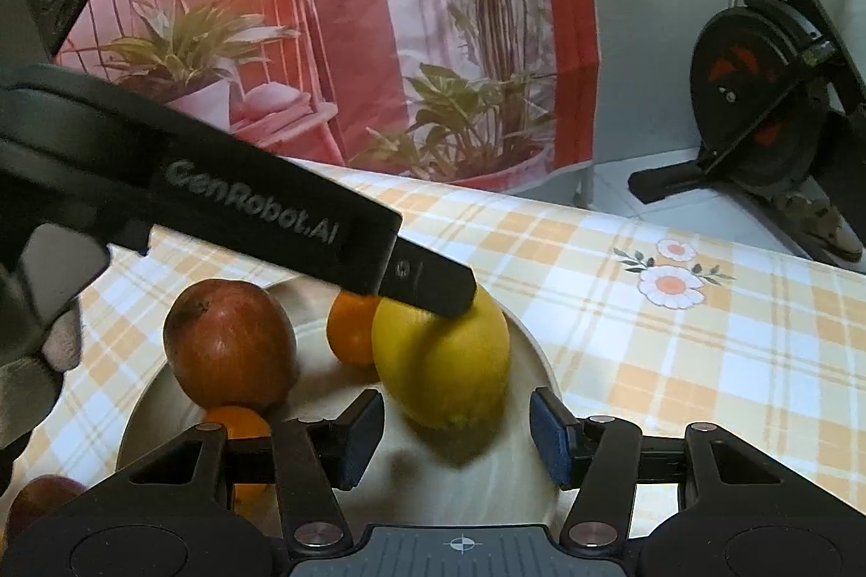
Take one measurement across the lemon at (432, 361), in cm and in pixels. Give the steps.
Real size ≈ 4.8 cm
Edges: (377, 369), (510, 351)
Apparent size = √((510 - 377)² + (369 - 351)²) = 134 px
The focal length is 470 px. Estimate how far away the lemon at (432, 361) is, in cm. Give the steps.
Distance = focal length · real size / apparent size = 470 · 4.8 / 134 = 16.8 cm
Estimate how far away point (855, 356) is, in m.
0.18
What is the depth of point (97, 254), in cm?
9.1
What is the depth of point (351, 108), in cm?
68.2
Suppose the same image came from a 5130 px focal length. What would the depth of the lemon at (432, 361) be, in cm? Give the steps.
Distance = focal length · real size / apparent size = 5130 · 4.8 / 134 = 183.8 cm
